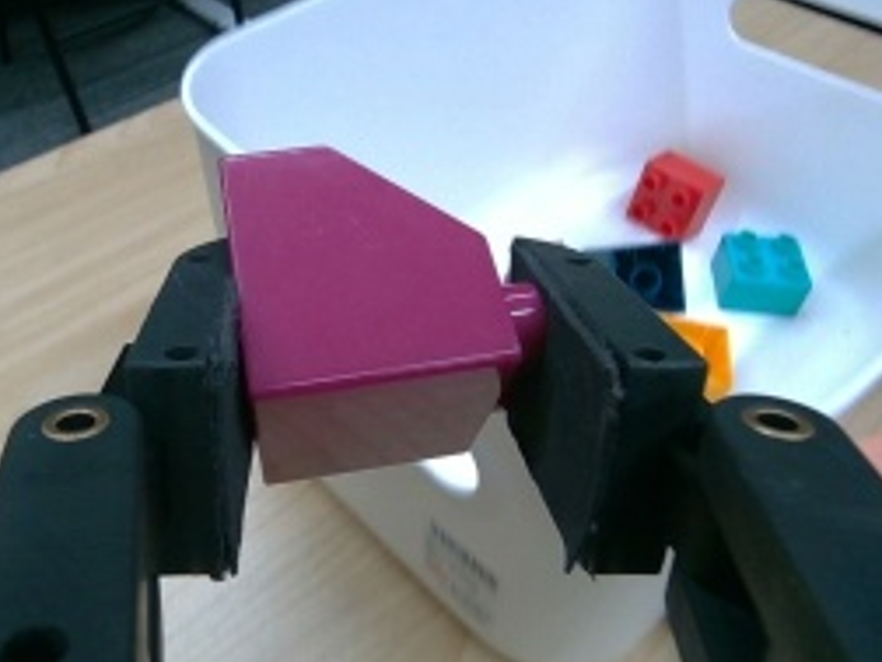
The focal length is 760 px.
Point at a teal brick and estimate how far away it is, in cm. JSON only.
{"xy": [761, 274], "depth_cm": 32.0}
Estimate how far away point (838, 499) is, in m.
0.064
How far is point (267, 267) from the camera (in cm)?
10.2
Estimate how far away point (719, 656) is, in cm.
7.0
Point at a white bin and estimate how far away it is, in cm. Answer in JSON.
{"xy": [530, 57], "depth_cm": 32.3}
